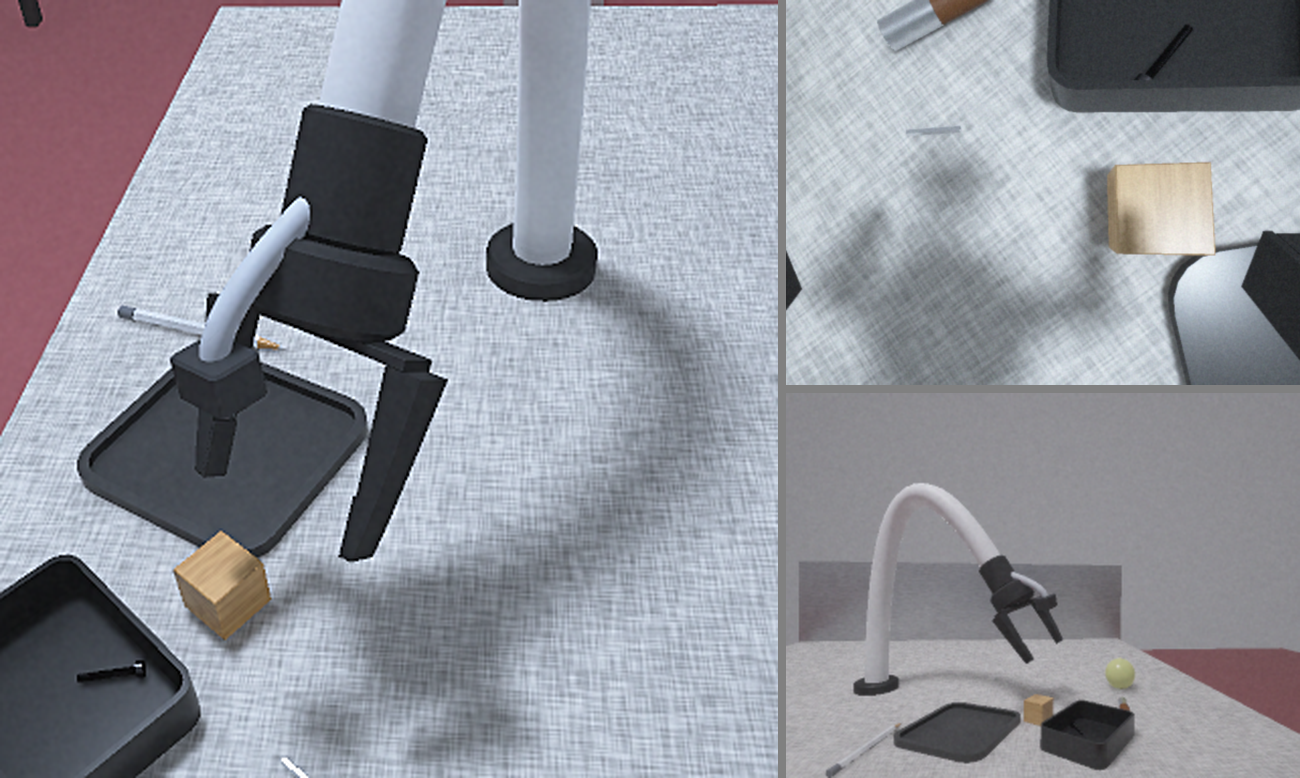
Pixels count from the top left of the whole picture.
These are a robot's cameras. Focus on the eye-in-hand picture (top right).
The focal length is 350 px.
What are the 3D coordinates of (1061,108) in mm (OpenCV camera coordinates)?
(10, -46, 191)

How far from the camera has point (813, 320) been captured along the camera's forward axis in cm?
19.4

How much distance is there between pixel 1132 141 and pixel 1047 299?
0.094 m

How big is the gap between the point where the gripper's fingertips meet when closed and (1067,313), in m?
0.116

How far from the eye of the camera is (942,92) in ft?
0.651

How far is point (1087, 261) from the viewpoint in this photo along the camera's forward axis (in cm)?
18.4

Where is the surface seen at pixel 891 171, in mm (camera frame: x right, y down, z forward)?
(-89, -12, 197)

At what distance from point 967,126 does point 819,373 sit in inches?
6.57

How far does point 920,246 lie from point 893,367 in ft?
0.225

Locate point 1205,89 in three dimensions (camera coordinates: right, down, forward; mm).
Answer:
(68, -44, 155)

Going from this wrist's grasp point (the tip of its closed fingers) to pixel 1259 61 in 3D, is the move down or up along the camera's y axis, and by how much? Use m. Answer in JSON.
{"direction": "up", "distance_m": 0.080}

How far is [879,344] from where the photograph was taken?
19.0cm

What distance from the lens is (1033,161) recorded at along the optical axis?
0.190m

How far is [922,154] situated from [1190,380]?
0.578 feet

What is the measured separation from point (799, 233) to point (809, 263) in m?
0.019

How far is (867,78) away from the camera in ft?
0.667

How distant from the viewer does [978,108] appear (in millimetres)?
196

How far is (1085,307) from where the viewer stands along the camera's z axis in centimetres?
18.2

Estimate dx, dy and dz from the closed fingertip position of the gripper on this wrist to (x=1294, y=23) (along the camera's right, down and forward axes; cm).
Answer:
(12.7, -9.7, 10.4)

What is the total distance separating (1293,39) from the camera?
0.594ft

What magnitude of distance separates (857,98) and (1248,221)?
0.224 m
